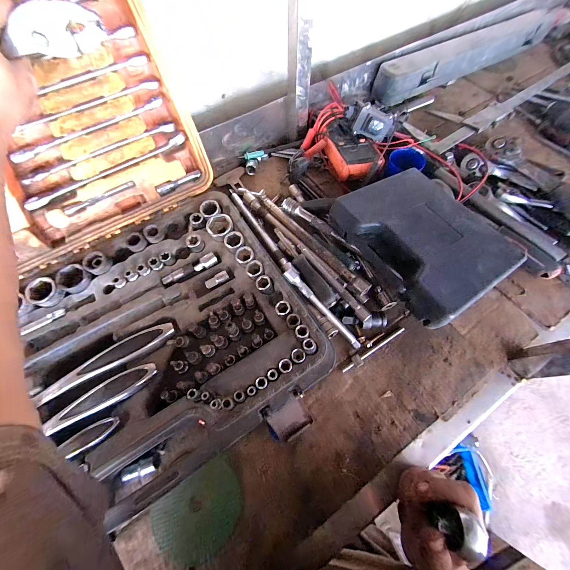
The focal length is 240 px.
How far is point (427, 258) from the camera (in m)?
0.338
